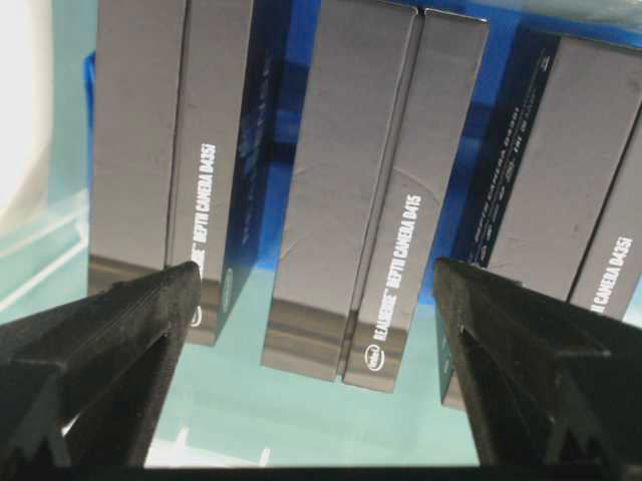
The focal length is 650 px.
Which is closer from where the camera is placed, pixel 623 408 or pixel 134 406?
pixel 623 408

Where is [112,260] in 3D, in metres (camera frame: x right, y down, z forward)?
(-0.080, 0.004, 0.255)

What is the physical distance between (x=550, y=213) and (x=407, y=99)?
0.06 metres

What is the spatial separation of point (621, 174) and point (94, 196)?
188 millimetres

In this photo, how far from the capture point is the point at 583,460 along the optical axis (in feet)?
0.27

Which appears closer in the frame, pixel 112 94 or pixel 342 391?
pixel 112 94

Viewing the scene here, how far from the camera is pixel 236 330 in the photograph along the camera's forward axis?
0.38 meters

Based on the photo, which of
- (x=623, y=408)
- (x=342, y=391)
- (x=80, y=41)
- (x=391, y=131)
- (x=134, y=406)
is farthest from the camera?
(x=342, y=391)

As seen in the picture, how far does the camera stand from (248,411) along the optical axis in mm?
400

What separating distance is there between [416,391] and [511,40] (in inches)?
8.00

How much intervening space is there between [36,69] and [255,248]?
0.13 metres

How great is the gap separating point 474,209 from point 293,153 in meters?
0.10

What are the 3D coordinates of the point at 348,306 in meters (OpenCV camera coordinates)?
(0.012, 0.021, 0.247)

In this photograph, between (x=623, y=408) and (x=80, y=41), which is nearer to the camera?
(x=623, y=408)

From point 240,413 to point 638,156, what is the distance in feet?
0.90

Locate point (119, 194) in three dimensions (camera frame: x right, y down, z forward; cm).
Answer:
(-7.4, -2.1, 24.5)

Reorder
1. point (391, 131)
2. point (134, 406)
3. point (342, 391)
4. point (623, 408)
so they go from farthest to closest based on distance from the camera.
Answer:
point (342, 391) > point (391, 131) > point (134, 406) > point (623, 408)

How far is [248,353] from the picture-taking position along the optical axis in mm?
384

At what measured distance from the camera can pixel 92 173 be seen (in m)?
0.24

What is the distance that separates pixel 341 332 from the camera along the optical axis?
252 millimetres

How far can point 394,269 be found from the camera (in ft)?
0.79

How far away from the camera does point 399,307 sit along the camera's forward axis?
0.804 feet

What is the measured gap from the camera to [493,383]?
12.6cm
